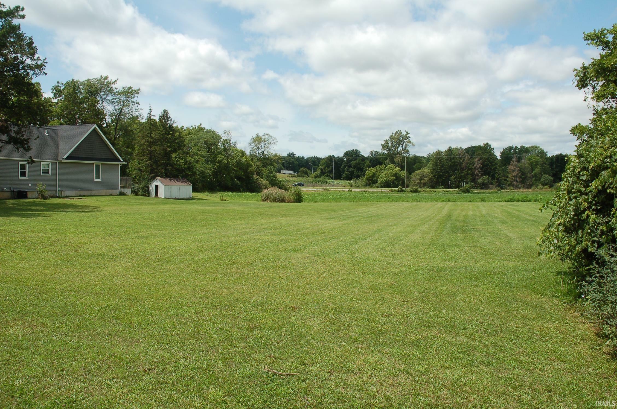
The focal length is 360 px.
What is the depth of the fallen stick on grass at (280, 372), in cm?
363.1
